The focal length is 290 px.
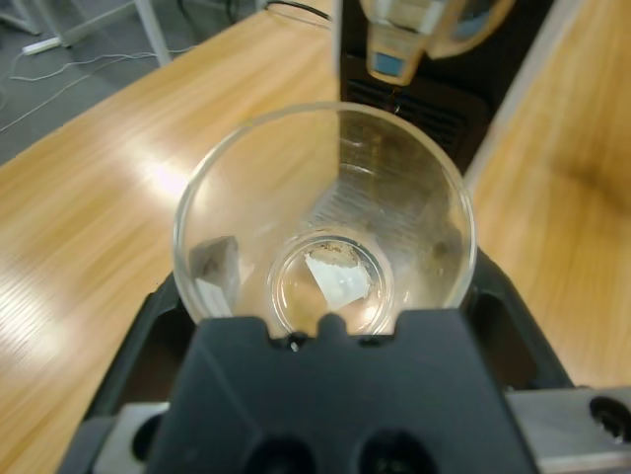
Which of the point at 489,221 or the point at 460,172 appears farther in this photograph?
the point at 489,221

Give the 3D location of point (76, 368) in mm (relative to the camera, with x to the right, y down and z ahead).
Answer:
(-167, 76, 195)

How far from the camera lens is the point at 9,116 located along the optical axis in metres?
1.616

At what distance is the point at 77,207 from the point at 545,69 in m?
0.569

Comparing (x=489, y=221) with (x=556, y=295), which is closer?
(x=556, y=295)

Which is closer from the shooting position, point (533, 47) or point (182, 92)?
point (533, 47)

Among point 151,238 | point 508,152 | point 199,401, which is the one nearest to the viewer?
point 199,401

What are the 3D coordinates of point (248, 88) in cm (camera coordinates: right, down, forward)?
(-9.0, -20.5, 35.8)

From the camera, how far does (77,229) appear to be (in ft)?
0.832

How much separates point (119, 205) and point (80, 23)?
2807 millimetres

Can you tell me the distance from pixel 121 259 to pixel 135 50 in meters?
2.430

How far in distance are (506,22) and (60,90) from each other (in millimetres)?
2491

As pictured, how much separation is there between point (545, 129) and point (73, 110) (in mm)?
2204

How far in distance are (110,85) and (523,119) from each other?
2.232 meters

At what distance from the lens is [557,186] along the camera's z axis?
0.898 feet

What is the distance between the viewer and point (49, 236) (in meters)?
0.250

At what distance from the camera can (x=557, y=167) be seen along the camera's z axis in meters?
0.286

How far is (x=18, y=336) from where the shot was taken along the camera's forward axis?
0.206 m

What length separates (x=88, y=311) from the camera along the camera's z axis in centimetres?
21.6

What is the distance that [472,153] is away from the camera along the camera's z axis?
16.7cm

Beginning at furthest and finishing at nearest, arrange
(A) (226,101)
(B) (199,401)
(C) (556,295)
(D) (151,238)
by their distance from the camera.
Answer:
(A) (226,101) → (D) (151,238) → (C) (556,295) → (B) (199,401)

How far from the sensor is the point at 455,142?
0.161 m

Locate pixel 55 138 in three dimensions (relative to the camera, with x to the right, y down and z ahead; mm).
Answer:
(-293, -129, 315)
